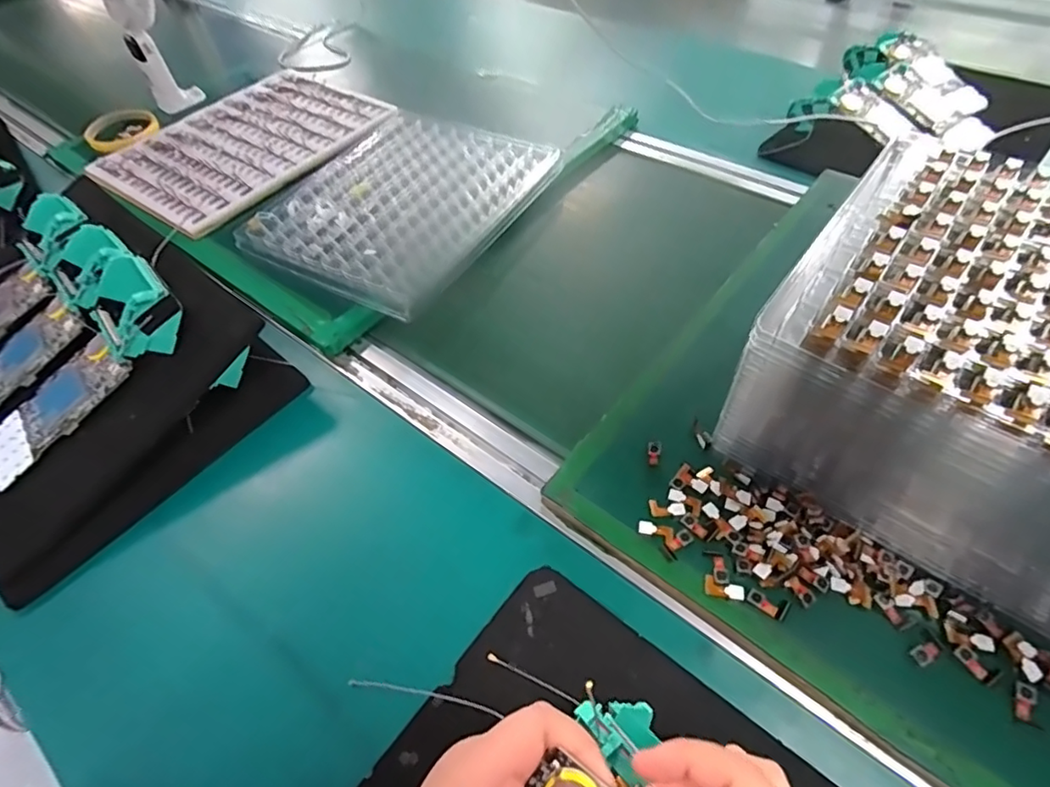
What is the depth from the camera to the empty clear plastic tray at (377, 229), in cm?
61.1
